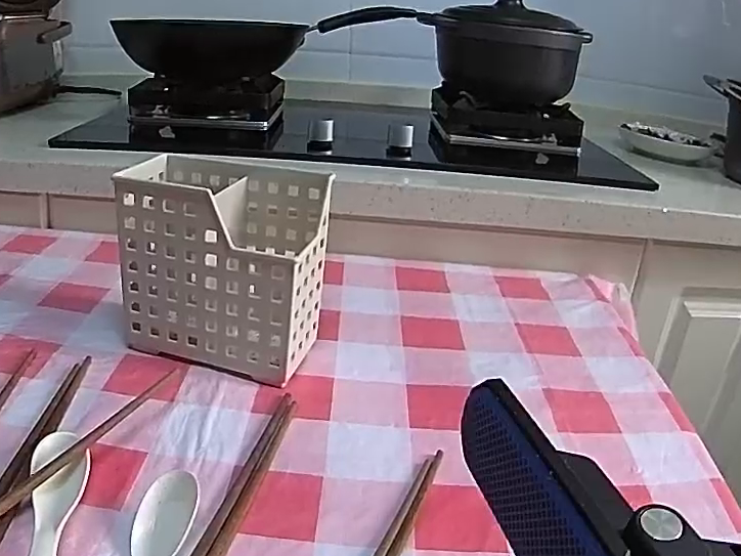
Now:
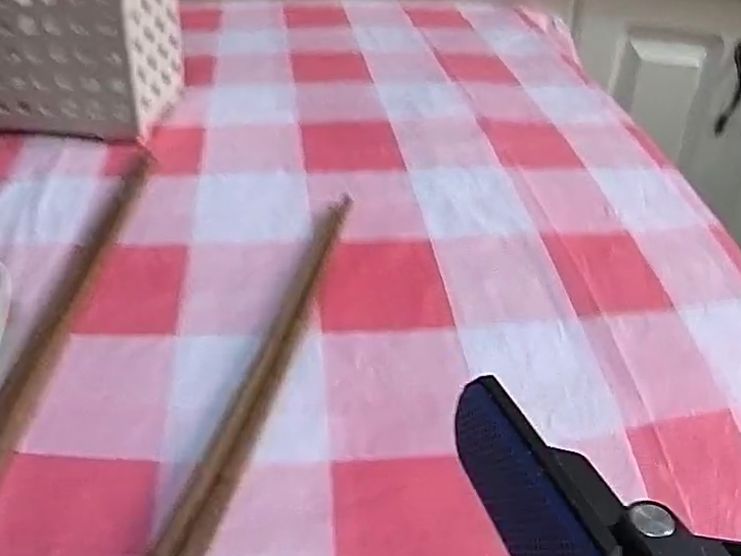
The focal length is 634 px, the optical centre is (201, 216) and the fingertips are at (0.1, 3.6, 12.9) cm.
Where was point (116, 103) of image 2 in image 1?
[270, 355]
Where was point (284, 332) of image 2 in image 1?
[389, 547]
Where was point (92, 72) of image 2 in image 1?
[256, 328]
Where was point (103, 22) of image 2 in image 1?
[275, 294]
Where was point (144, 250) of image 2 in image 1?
[290, 477]
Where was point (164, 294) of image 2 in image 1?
[305, 512]
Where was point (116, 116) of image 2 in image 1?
[268, 364]
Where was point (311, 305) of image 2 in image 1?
[409, 530]
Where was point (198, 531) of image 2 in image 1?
out of view
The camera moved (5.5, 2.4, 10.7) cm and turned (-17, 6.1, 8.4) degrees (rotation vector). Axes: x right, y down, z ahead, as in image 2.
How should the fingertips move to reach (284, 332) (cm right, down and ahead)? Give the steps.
Match in image 1: (389, 547)
Lens distortion: too large to triangulate
Depth by eye: about 24.1 cm
Right of the camera = (x - centre x) * depth / focal length = (284 - 201) * 24.1 / 634 = 3.2 cm
Down from the camera = (y - centre y) * depth / focal length = (332 - 216) * 24.1 / 634 = 4.4 cm
Offset = (right, down, depth) - fingertips = (3.2, 4.4, 24.1) - (0.1, 3.6, 12.9) = (3.1, 0.8, 11.2) cm
Between the fingers? no
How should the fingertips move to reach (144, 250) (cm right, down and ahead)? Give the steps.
Match in image 1: (290, 477)
Lens distortion: too large to triangulate
Depth by eye: about 29.3 cm
Right of the camera = (x - centre x) * depth / focal length = (144 - 201) * 29.3 / 634 = -2.6 cm
Down from the camera = (y - centre y) * depth / focal length = (250 - 216) * 29.3 / 634 = 1.6 cm
Offset = (right, down, depth) - fingertips = (-2.6, 1.6, 29.3) - (0.1, 3.6, 12.9) = (-2.7, -2.0, 16.4) cm
Between the fingers? no
